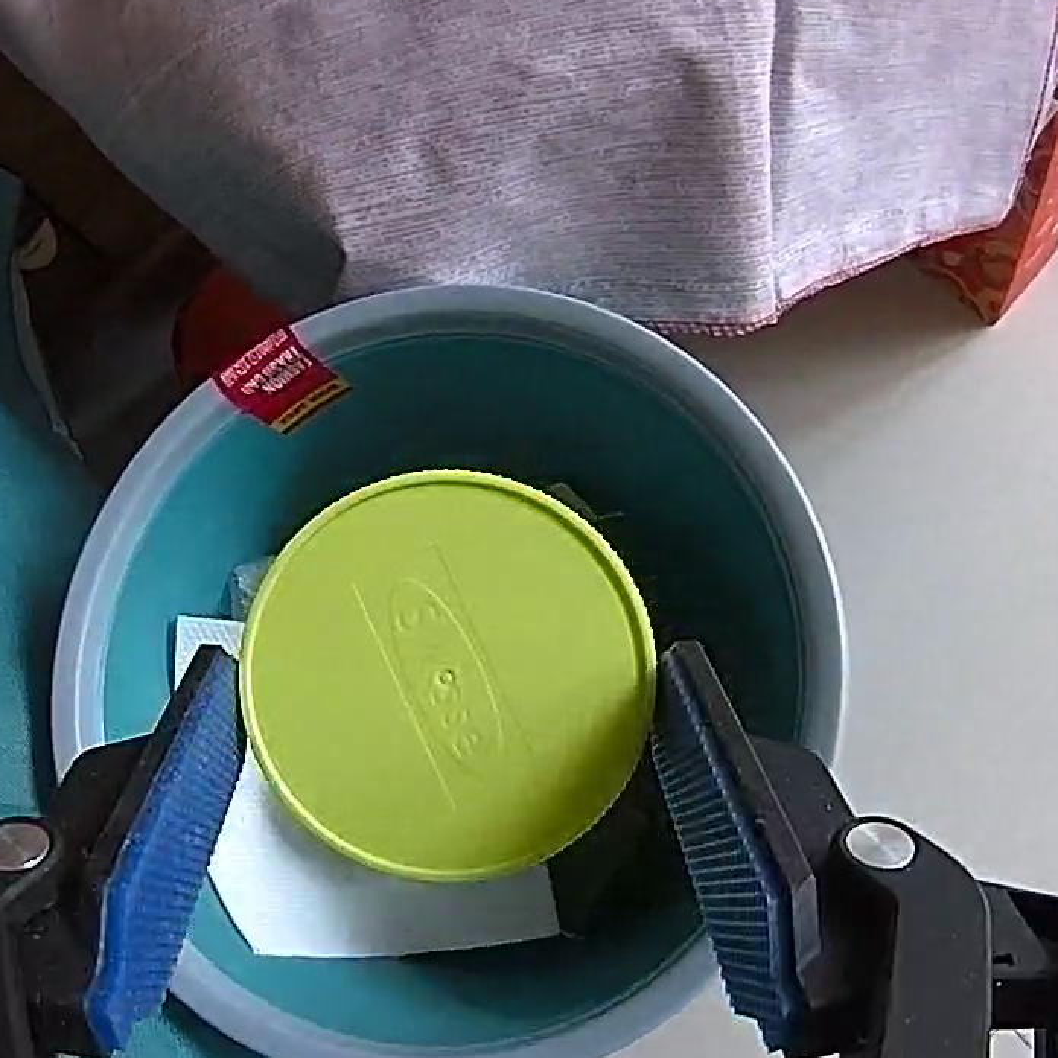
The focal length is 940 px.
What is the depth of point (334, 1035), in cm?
21.4
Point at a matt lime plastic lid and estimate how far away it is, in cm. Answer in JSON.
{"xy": [449, 652], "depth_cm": 11.6}
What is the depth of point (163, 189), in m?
0.373
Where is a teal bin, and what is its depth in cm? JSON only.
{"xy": [458, 378], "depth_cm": 31.4}
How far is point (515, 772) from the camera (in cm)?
11.3
